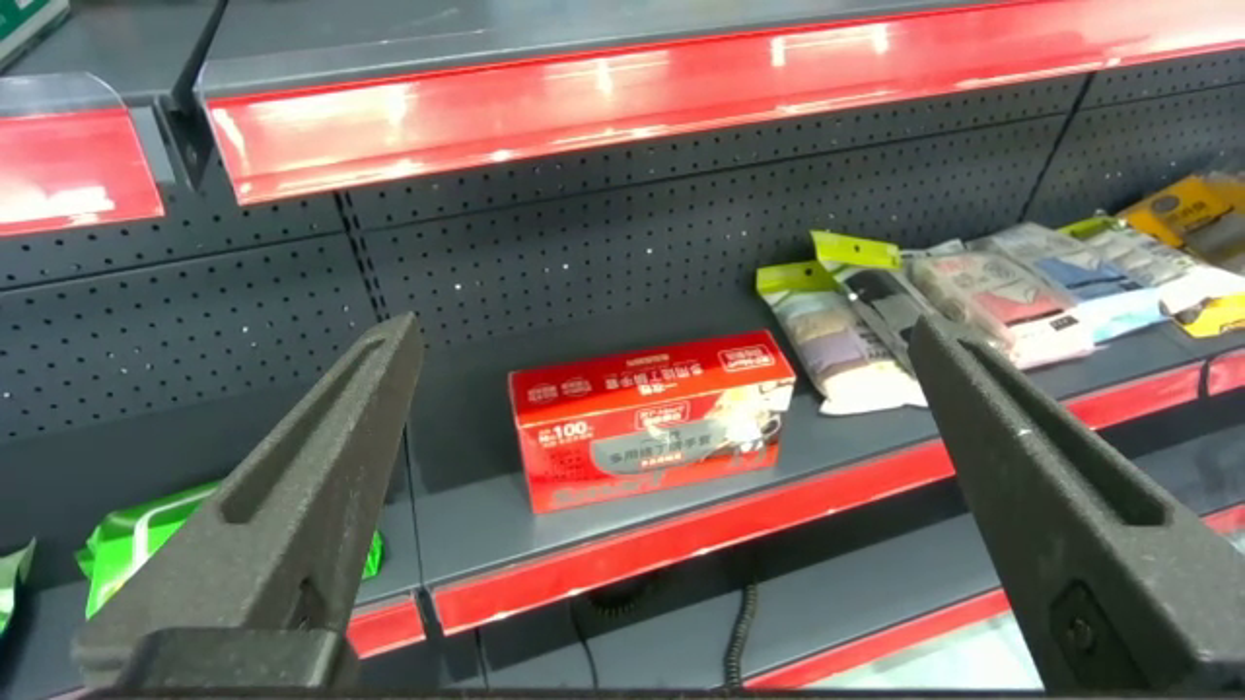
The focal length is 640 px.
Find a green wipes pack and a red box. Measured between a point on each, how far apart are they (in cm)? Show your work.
Green wipes pack: pixel (127, 537), depth ≈ 52.2 cm
Red box: pixel (642, 420), depth ≈ 52.7 cm
Difference across the image ≈ 43.6 cm
Depth difference = 52.7 − 52.2 = 0.5 cm
Distance = √(difference across the image² + depth difference²) = √(43.6² + 0.5²) = 43.6 cm
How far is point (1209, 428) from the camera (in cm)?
112.5
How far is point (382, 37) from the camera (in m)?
0.274
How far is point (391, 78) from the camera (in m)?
0.254
